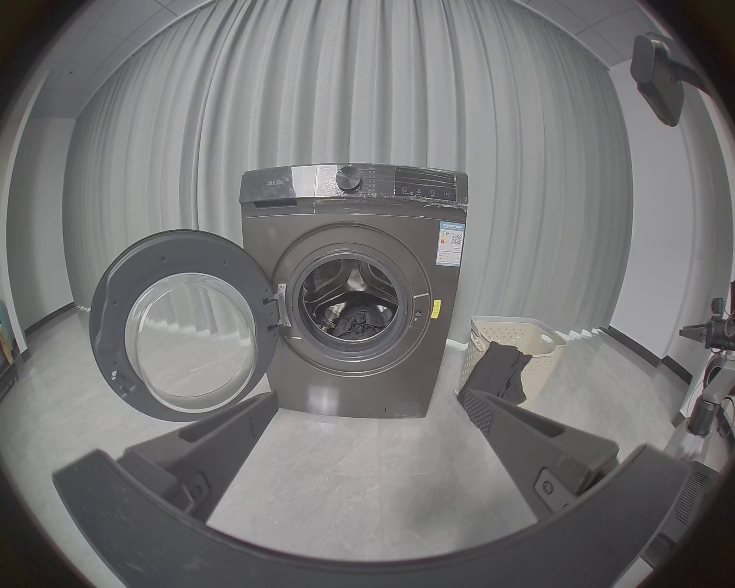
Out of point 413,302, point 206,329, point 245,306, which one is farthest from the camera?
point 413,302

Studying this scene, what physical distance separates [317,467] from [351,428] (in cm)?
19.5

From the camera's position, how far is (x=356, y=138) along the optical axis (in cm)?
87.4

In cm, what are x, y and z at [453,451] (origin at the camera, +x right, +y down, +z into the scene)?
(31.0, 56.5, 56.0)

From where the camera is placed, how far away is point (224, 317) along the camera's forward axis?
1.337 feet

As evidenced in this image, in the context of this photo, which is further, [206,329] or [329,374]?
[329,374]

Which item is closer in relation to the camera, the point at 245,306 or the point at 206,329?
the point at 206,329

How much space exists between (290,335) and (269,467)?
46.1 centimetres

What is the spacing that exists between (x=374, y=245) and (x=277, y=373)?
547mm

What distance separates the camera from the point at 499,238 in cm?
102.0

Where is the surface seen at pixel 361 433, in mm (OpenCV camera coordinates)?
(-20, 523, 647)

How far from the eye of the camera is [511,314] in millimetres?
1165

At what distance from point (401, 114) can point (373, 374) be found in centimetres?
120.8

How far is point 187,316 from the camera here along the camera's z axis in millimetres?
336

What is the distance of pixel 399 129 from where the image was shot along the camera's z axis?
83.6 cm

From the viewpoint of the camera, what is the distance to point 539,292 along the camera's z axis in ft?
3.644

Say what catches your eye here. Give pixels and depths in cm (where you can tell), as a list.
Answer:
- drum (349, 303): 87.9 cm
- stand (712, 366)

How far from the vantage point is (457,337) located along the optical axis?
1227 mm
